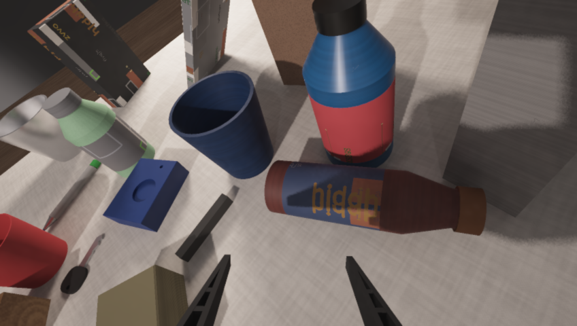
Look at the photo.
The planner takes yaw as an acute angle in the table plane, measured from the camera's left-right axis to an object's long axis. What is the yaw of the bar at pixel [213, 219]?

56°

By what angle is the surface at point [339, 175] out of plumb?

80°

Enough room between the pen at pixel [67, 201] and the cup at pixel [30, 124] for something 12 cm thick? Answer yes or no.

no

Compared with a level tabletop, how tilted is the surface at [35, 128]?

80°

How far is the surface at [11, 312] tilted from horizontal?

90°

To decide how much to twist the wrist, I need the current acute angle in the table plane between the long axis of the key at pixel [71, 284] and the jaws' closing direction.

76°

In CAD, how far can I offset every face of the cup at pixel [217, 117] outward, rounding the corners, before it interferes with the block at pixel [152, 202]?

4 cm

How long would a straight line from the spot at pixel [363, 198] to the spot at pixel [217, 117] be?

17 cm

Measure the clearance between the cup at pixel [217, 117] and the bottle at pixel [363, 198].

3 cm

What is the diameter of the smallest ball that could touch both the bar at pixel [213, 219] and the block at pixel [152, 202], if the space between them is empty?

5 cm

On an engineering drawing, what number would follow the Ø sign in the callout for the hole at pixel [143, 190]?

3 cm

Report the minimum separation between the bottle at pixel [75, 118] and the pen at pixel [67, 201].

3 cm

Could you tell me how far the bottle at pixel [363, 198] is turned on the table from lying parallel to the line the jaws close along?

17°

